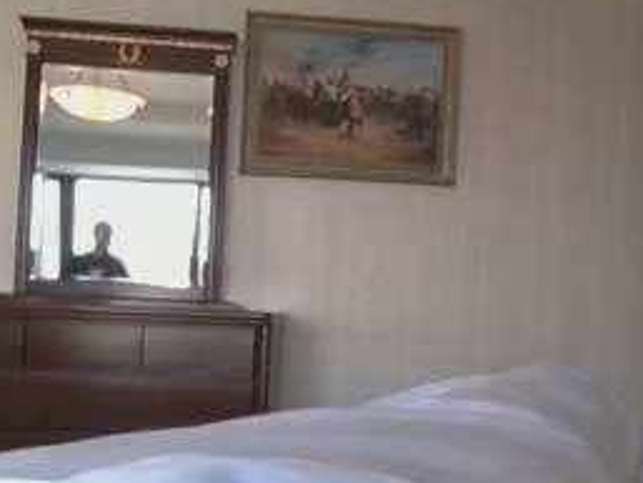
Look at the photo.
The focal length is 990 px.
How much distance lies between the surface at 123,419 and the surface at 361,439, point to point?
8.1ft
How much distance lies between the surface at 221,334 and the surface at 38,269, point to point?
2.7ft
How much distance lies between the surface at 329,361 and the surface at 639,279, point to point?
4.0ft
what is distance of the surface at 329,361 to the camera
12.1ft
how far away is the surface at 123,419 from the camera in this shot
10.7ft
